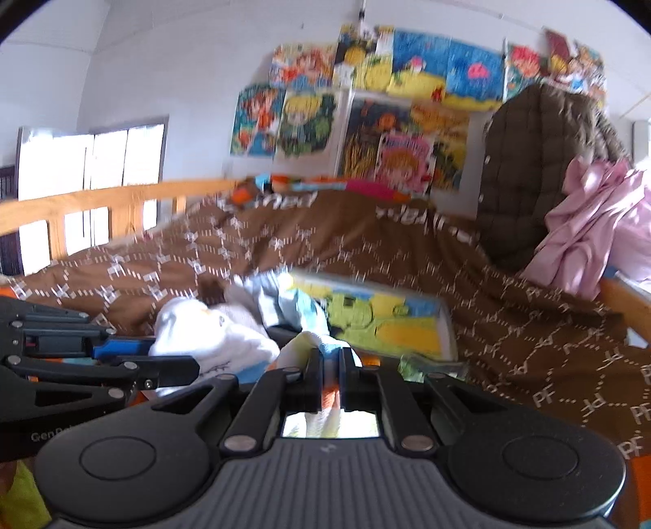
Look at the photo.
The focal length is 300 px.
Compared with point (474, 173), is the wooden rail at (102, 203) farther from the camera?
no
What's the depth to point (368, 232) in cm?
about 77.5 centimeters
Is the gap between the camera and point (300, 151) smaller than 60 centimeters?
no
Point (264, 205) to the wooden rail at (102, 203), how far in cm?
about 47.5 centimeters
